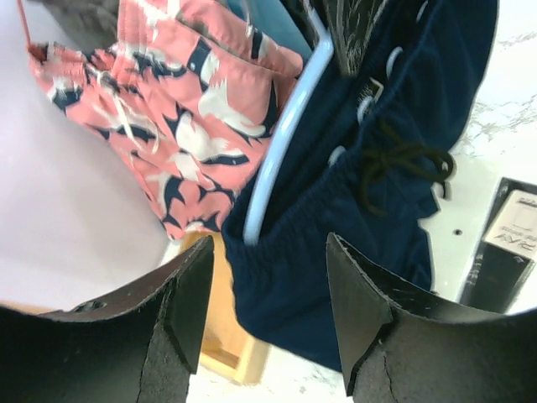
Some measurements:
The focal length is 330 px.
Prompt: If every pixel's x were replaced by width minus x, which side would the pink patterned garment at 185,105 land on, right or left?
Response: right

Prompt: Should someone who says the black drawstring at 377,163 appears left of the gripper in the wrist camera view be corrected?
Response: yes

Prompt: Is the statement 'the black drawstring at 377,163 is to the left of the gripper, as the camera sees it' true or false?
Response: false

